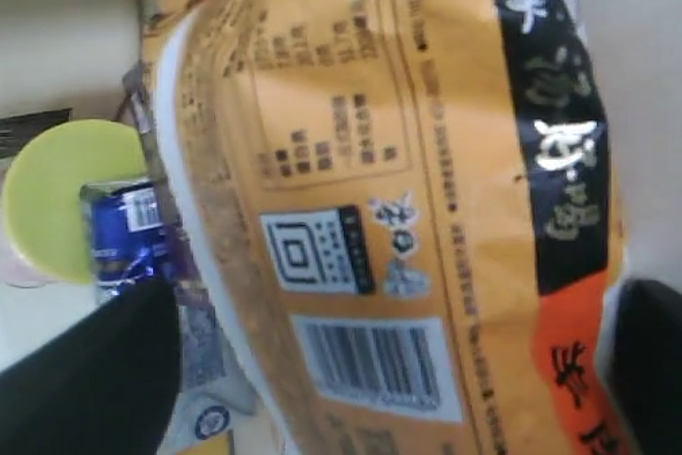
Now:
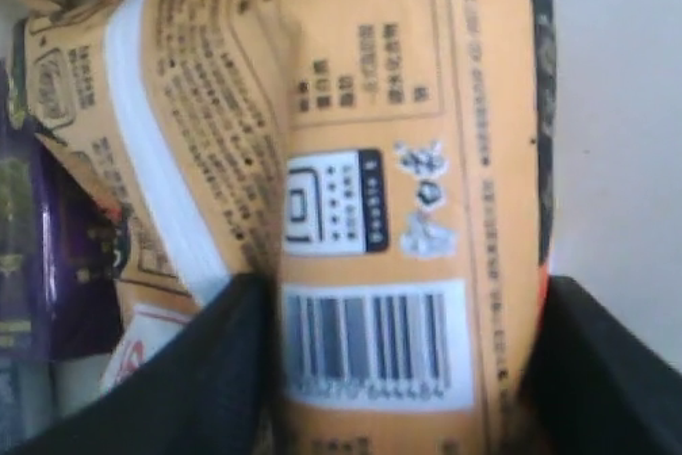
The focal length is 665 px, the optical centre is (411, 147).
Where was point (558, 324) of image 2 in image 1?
on the gripper
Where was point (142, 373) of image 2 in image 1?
on the gripper
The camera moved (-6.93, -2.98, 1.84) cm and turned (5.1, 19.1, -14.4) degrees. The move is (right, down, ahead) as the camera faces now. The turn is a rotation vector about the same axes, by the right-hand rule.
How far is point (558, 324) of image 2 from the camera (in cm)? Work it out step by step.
Same point in image 1: it moves with the camera, so can't triangulate
Estimated depth ≈ 10.4 cm
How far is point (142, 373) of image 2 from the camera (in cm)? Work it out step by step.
Same point in image 1: it moves with the camera, so can't triangulate
Estimated depth ≈ 8.4 cm
